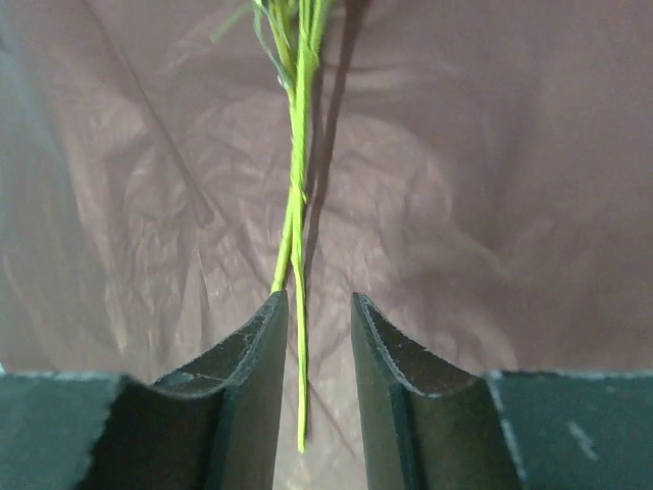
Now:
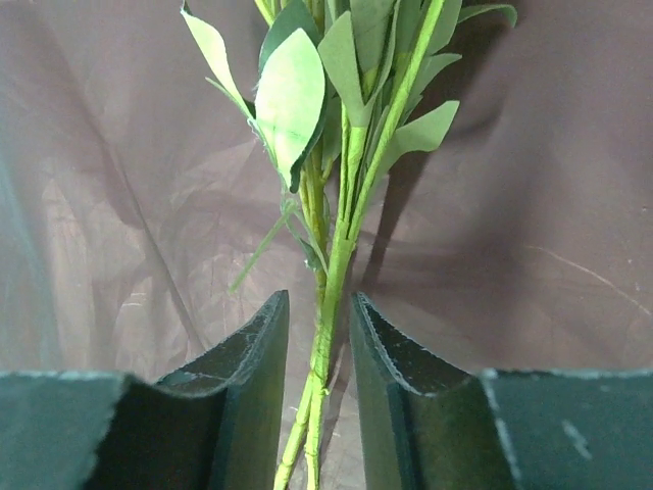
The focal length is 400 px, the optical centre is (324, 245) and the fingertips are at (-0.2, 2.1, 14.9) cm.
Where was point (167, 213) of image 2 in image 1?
[165, 84]
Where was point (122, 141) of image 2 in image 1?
[120, 25]
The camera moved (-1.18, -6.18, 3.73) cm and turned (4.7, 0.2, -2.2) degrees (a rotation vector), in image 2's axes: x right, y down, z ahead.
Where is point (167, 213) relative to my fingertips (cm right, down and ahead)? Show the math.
In image 1: (165, 84)
Lens distortion: small
With the camera's turn undone = (165, 84) rotated by (-4.7, -0.2, 2.2) degrees = (174, 115)
Disparity in y = 115 - 213 = -98 px
Pixels from centre = 115 - 245 = -130 px
Depth = (focal length * move down - pixels from centre * move ahead) / disparity = (400 * (-6.18) - (-130) * 3.73) / (-98) = (-2472 - (-484.9)) / (-98) = -1987.1 / (-98) = 20.3 cm
Right of the camera = (x - centre x) * depth / focal length = (167 - 324) * 20.3 / 400 = -8.0 cm
Down from the camera = (y - centre y) * depth / focal length = (213 - 245) * 20.3 / 400 = -1.6 cm
From the fingertips = (right, down, depth) - fingertips = (-8.0, -1.6, 20.3) - (-0.2, 2.1, 14.9) = (-7.8, -3.7, 5.4) cm
Between the fingers? no
